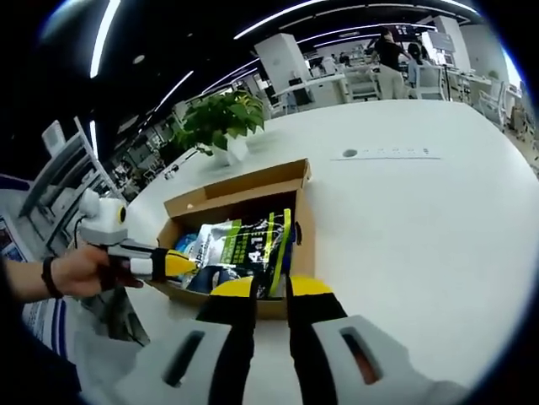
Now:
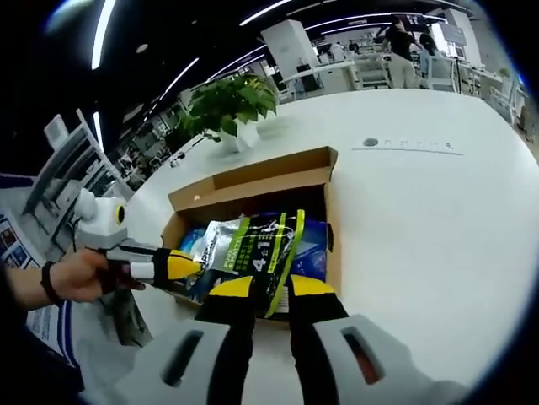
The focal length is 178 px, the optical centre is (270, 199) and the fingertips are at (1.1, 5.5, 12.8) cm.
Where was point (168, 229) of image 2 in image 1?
[163, 233]
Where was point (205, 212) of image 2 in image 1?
[198, 217]
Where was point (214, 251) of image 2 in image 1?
[208, 250]
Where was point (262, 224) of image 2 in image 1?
[253, 223]
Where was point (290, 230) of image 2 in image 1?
[280, 226]
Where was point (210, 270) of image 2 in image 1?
[207, 267]
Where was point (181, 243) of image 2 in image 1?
[175, 246]
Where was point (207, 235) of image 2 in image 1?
[201, 237]
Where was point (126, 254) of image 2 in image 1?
[127, 251]
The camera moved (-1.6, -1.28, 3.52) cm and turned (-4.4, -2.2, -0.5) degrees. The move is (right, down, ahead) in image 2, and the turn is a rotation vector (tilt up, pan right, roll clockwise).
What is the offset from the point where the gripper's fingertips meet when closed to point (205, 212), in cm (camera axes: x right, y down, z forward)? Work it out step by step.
Same point in image 1: (198, 217)
Lens distortion: small
With the camera's turn undone = (198, 217) rotated by (4.4, 2.2, 0.5) degrees = (206, 203)
Disparity in y = 203 - 212 = -9 px, too small to triangulate
Depth ≈ 29.1 cm
Right of the camera ≈ -11.1 cm
Down from the camera ≈ 2.2 cm
From the fingertips = (right, down, depth) - fingertips = (-11.1, 2.2, 29.1) - (1.1, 5.5, 12.8) = (-12.2, -3.3, 16.3) cm
Between the fingers? no
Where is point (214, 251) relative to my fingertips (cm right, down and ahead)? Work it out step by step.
Same point in image 1: (208, 250)
Lens distortion: too large to triangulate
Depth ≈ 21.8 cm
Right of the camera ≈ -7.3 cm
Down from the camera ≈ 6.8 cm
From the fingertips = (right, down, depth) - fingertips = (-7.3, 6.8, 21.8) - (1.1, 5.5, 12.8) = (-8.4, 1.3, 9.0) cm
Between the fingers? no
